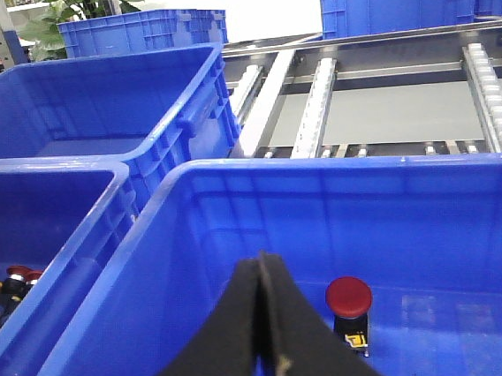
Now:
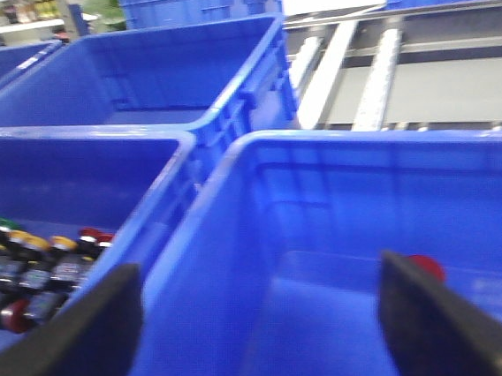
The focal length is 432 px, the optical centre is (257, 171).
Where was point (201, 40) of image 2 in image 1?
[140, 68]
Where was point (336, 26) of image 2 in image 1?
[275, 54]
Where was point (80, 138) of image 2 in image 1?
[8, 171]
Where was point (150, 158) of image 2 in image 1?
[84, 190]
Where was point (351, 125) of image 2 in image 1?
[291, 148]
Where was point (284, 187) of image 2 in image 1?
[220, 215]
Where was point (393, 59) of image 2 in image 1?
[329, 86]
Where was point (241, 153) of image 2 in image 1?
[176, 183]
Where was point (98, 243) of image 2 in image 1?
[28, 281]
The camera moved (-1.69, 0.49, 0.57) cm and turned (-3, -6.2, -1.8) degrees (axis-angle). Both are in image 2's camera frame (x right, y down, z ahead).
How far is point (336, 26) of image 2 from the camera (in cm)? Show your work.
In image 1: (275, 54)
Lens distortion: small
Corrected for the turn = (275, 54) rotated by (3, 6.2, 1.8) degrees = (327, 29)
Disparity in x = 327 − 336 = -9 px, too small to triangulate
Depth ≈ 91.9 cm
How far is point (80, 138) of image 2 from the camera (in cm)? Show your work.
In image 1: (8, 171)
Lens distortion: small
Corrected for the turn = (8, 171) rotated by (3, 6.2, 1.8) degrees = (67, 142)
Disparity in x = 67 − 80 = -13 px
Pixels from centre = 67 − 257 = -190 px
Depth = (focal length × move right − pixels from centre × move ahead) ÷ disparity = (432 × (-1.69) − (-190) × 0.57) ÷ (-13) = (-730.08 − (-108.3)) ÷ (-13) = -621.78 ÷ (-13) = 47.8 cm
